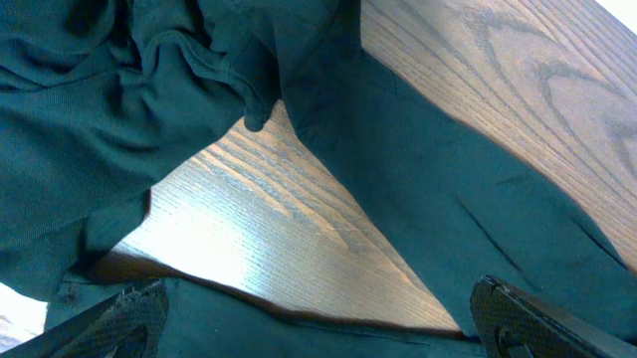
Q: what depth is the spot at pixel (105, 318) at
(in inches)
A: Depth: 2.7 in.
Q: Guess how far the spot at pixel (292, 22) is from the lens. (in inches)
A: Roughly 9.9 in from the viewpoint.
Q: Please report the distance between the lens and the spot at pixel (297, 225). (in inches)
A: Its depth is about 11.4 in.
